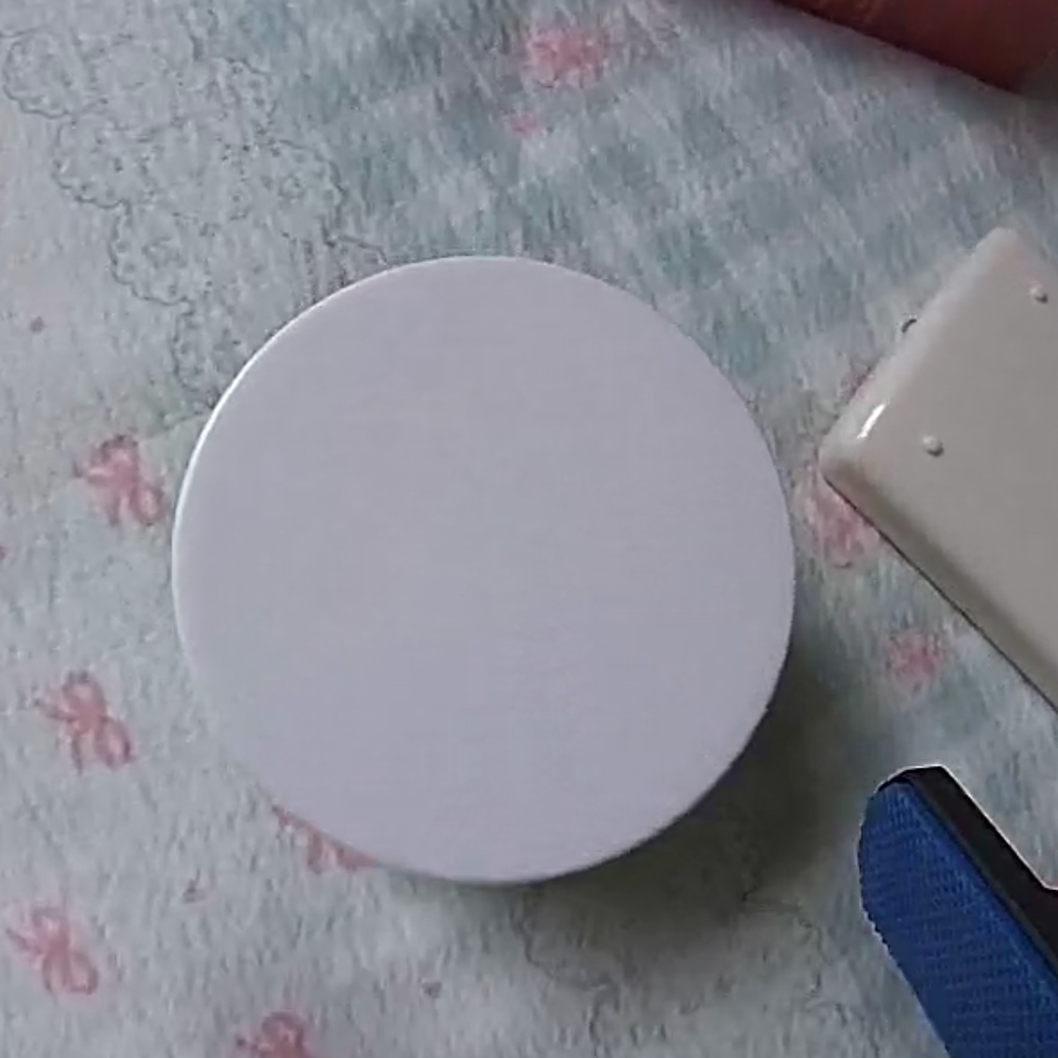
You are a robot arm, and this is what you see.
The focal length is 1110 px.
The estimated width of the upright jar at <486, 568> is 7 cm.
